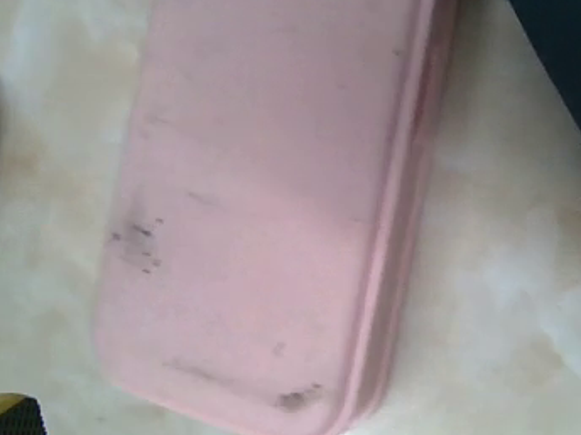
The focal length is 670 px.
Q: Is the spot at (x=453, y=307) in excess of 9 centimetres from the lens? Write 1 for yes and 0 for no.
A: 1
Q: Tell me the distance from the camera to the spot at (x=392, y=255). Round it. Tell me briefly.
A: About 18 centimetres from the camera.
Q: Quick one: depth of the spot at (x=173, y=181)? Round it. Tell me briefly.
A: Its depth is about 20 centimetres.
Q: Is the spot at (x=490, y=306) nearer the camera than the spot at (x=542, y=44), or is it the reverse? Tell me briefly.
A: the spot at (x=542, y=44)
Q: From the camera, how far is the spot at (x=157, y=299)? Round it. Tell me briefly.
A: Roughly 20 centimetres.
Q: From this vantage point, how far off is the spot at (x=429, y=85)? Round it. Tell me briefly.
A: It's about 18 centimetres away.
